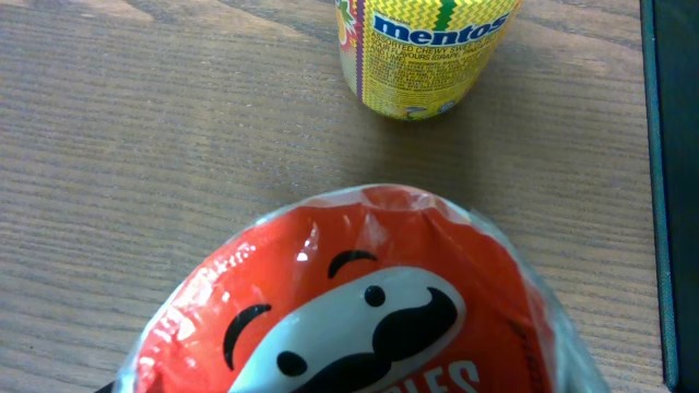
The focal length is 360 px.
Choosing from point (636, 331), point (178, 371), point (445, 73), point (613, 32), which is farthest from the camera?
point (613, 32)

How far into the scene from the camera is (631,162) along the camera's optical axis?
0.480 ft

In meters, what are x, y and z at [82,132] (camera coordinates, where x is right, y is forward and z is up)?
(-0.115, 0.150, 0.027)

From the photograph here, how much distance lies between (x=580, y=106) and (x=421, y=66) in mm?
91

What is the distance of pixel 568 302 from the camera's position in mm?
135

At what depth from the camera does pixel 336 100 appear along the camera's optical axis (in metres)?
0.15

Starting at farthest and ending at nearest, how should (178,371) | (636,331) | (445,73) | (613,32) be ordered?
(613,32) → (636,331) → (445,73) → (178,371)

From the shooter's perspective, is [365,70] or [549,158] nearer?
[365,70]

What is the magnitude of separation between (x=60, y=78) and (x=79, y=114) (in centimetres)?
2.1

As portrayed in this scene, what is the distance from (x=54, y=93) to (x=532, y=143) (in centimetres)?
20.8

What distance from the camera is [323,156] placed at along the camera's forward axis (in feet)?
0.48

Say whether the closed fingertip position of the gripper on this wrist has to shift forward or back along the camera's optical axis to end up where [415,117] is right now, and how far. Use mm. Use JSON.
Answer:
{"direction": "forward", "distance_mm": 43}

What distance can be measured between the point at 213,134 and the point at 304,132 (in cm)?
3.8

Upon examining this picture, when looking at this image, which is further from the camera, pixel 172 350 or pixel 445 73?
pixel 445 73

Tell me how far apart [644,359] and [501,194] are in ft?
0.26

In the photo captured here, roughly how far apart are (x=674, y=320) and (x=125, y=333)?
0.681 feet

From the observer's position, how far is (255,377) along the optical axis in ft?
0.20

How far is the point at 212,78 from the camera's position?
155mm

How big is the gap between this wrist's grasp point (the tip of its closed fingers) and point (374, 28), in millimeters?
79

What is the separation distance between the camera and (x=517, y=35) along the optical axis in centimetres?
15.9

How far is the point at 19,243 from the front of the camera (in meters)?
0.14

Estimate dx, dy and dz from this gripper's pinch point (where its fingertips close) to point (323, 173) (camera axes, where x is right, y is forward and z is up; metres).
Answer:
(-0.010, 0.051, 0.043)

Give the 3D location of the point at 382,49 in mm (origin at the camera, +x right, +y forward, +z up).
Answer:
(9, 102, 42)

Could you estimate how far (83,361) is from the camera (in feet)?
0.43

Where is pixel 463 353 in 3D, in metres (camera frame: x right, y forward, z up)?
(0.020, 0.063, -0.028)

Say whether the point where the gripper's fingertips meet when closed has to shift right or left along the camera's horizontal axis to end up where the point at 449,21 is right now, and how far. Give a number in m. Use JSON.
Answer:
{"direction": "right", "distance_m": 0.025}

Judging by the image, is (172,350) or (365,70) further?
(365,70)
